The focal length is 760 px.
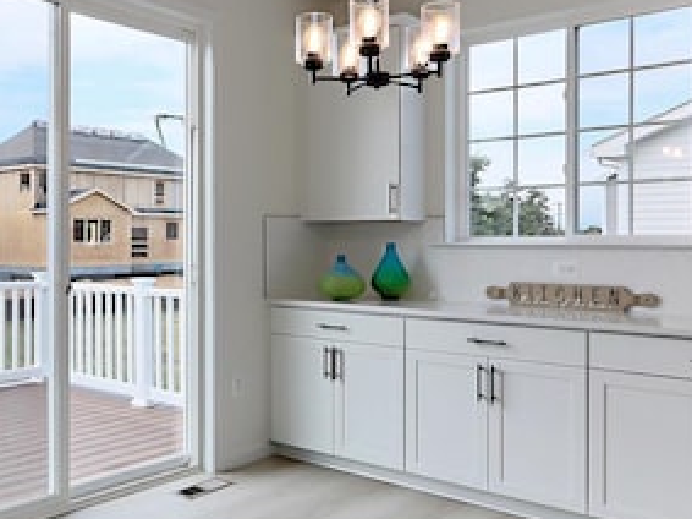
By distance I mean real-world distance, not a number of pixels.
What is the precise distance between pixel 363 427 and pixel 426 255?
1.08 m

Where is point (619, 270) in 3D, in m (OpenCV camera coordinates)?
(1.32, 0.05, 4.00)

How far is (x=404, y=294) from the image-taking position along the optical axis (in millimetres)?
4494

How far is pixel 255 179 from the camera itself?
439cm

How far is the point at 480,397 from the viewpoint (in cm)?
374

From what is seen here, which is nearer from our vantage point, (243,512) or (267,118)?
(243,512)

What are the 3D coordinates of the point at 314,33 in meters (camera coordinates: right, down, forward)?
(-0.12, -0.77, 2.57)

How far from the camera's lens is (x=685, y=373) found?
3282 millimetres

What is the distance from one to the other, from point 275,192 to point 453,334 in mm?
1419

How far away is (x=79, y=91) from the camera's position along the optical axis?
3.44 meters

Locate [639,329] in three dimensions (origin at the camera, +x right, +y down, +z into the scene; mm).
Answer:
(1181, 287, 3353)

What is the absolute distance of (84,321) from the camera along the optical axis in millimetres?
5017

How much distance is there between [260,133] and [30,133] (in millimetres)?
1513

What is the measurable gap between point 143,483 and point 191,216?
1.43m

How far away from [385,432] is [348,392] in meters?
0.30

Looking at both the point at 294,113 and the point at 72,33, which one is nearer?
the point at 72,33

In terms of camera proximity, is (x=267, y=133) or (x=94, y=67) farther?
(x=267, y=133)

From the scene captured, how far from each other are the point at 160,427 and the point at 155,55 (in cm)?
219

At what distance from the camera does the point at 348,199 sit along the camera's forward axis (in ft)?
14.8

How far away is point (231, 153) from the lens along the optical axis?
166 inches

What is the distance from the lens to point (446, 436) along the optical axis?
3.85m
